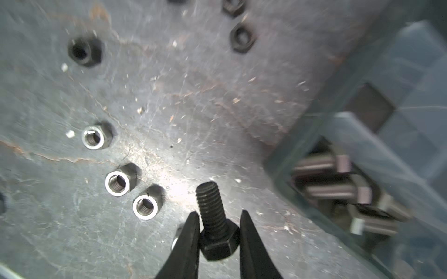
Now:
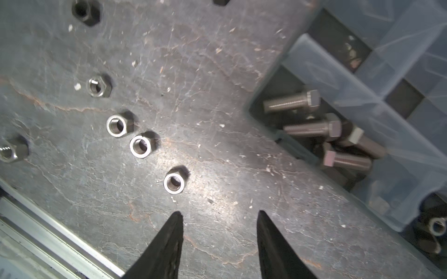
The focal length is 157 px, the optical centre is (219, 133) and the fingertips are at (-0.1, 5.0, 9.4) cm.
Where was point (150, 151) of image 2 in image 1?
[156, 211]
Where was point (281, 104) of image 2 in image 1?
[308, 166]
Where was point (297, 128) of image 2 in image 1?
[322, 190]
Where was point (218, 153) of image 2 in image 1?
[233, 210]
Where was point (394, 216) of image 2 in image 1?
out of view
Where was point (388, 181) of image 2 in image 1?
[413, 244]
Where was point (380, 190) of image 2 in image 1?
[405, 254]
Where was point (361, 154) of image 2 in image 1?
[387, 216]
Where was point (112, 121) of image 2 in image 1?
[112, 178]
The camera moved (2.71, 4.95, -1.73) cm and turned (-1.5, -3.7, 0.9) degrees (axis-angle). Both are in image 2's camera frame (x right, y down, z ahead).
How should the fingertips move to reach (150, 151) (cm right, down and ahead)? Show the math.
Same point in image 1: (156, 211)
Lens distortion: small
Corrected for the turn = (156, 211) rotated by (1.5, 3.7, -0.9) degrees = (169, 205)
Disparity in y = 205 - 151 = 54 px
Pixels from centre = 205 - 133 = 72 px
Depth = (focal length * move down - pixels from centre * move ahead) / disparity = (157 * 4.95 - 72 * (-1.73)) / 54 = (777.15 - (-124.56)) / 54 = 901.71 / 54 = 16.7 cm
Right of the camera = (x - centre x) * depth / focal length = (150 - 219) * 16.7 / 157 = -7.3 cm
Down from the camera = (y - centre y) * depth / focal length = (151 - 133) * 16.7 / 157 = 1.9 cm
Offset = (right, down, depth) - fingertips = (-7.3, 1.9, 16.7) - (-0.1, 5.0, 9.4) = (-7.2, -3.1, 7.3) cm
Between the fingers? no
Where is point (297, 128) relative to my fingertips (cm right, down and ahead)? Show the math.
Same point in image 1: (322, 190)
Lens distortion: small
Corrected for the turn = (322, 190) rotated by (1.5, 3.7, -0.9) degrees = (337, 186)
Disparity in y = 186 - 128 = 58 px
Pixels from centre = 186 - 133 = 53 px
Depth = (focal length * move down - pixels from centre * move ahead) / disparity = (157 * 4.95 - 53 * (-1.73)) / 58 = (777.15 - (-91.69)) / 58 = 868.84 / 58 = 15.0 cm
Right of the camera = (x - centre x) * depth / focal length = (297 - 219) * 15.0 / 157 = 7.5 cm
Down from the camera = (y - centre y) * depth / focal length = (128 - 133) * 15.0 / 157 = -0.5 cm
Offset = (right, down, depth) - fingertips = (7.5, -0.5, 15.0) - (-0.1, 5.0, 9.4) = (7.6, -5.5, 5.6) cm
Between the fingers? no
